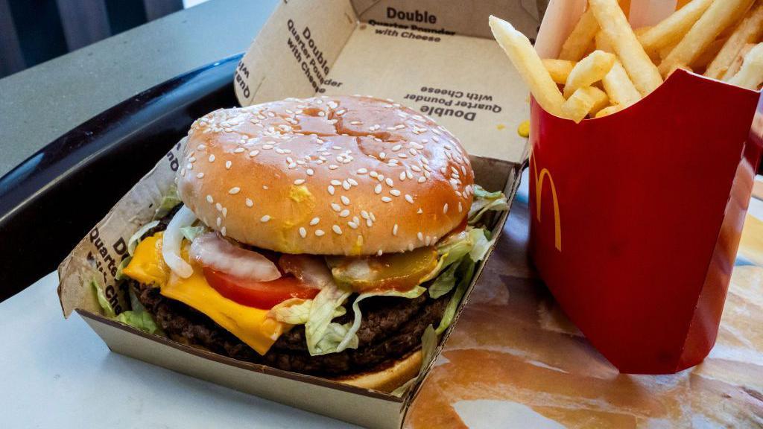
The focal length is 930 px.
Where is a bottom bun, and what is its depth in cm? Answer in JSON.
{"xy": [368, 377], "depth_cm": 31.8}
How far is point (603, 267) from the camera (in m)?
0.31
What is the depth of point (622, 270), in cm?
30.3
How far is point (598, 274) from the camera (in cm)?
31.4
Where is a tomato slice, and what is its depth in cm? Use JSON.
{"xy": [258, 288], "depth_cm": 31.2}
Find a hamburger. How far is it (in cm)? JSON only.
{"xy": [312, 240], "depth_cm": 30.5}
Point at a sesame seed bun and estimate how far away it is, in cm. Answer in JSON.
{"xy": [325, 176], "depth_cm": 31.0}
